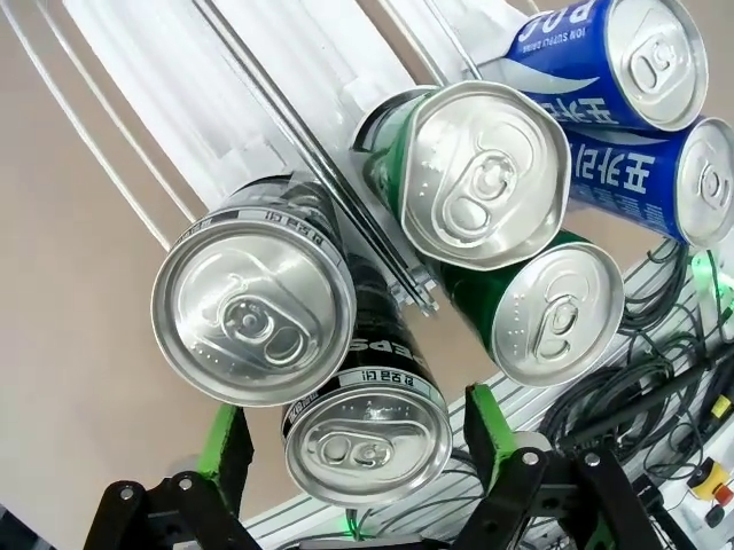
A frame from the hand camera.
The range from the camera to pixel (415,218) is eleven centimetres.
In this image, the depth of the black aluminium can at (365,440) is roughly twelve centimetres.
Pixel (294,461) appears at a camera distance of twelve centimetres.
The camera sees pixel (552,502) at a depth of nine centimetres.
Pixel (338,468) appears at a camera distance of twelve centimetres.
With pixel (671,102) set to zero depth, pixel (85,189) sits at twelve centimetres.
